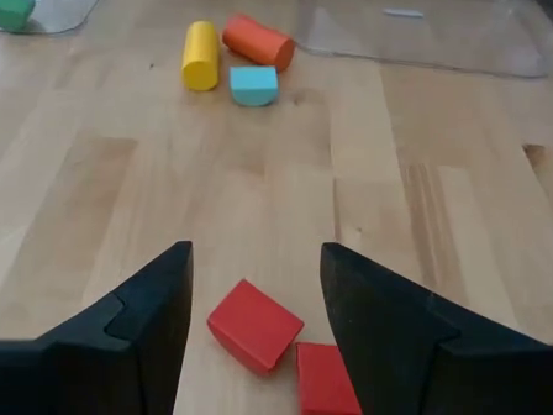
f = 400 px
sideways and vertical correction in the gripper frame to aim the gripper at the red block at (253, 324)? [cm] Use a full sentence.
It's 1 cm to the right and 7 cm down in the gripper's frame.
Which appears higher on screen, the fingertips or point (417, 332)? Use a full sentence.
The fingertips are higher in the image.
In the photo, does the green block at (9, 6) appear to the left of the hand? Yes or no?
yes
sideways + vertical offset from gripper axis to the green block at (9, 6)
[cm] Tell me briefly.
Move 21 cm to the left and 10 cm up.
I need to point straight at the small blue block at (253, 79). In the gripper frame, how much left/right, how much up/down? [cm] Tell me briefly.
Go 2 cm to the right and 3 cm up.
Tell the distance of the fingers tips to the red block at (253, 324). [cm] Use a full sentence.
The separation between the fingertips and the red block at (253, 324) measures 9 cm.
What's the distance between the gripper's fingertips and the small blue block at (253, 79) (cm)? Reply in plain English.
Straight-line range from the fingertips to the small blue block at (253, 79): 23 cm.
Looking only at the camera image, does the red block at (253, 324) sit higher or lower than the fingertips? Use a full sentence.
The red block at (253, 324) is lower in the camera image.
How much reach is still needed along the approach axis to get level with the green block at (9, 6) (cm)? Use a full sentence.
The approach-axis offset between the TCP and the green block at (9, 6) is 31 cm.
